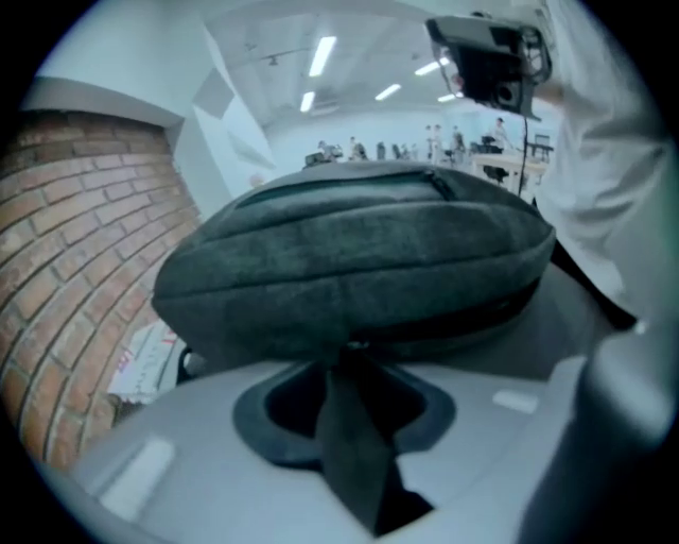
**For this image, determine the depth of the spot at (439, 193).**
9.4 cm

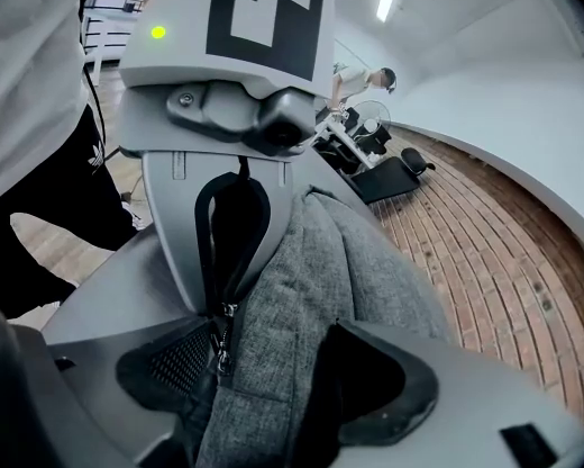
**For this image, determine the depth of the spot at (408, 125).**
174.6 cm

